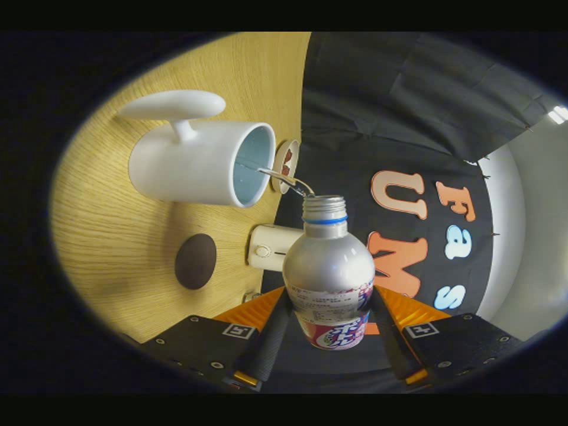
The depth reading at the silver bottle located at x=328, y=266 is 10 cm.
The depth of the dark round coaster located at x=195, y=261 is 23 cm.
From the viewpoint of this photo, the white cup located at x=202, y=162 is 9 cm away.
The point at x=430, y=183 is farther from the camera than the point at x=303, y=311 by 48 cm.
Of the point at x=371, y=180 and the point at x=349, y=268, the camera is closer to the point at x=349, y=268.
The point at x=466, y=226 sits 53 cm from the camera.
